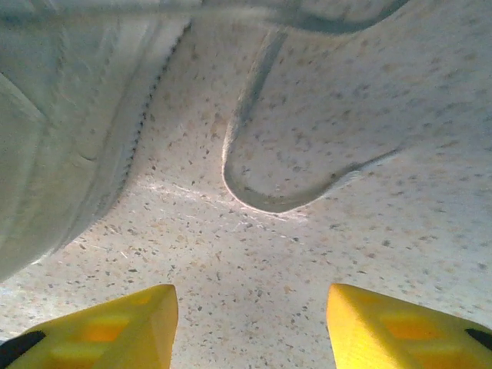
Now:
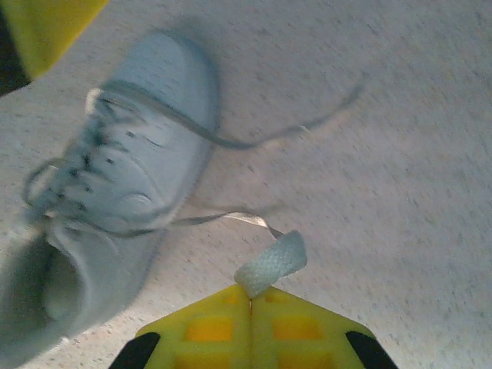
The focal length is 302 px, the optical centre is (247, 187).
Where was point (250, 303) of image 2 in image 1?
on the gripper
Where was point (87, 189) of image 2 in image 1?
out of view
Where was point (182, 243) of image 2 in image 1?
[201, 98]
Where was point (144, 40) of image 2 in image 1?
out of view
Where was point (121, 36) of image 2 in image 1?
out of view
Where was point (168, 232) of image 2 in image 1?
[170, 74]
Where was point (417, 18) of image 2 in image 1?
out of view
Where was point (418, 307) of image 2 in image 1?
out of view
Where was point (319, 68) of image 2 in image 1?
out of view
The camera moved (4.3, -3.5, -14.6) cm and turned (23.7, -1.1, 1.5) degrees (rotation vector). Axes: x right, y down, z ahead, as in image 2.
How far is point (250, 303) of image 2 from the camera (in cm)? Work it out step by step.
Match in image 1: it moves with the camera, so can't triangulate
Estimated depth ≈ 7.7 cm
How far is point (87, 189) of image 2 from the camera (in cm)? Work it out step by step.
Match in image 1: out of view, so can't triangulate
Estimated depth ≈ 21.4 cm
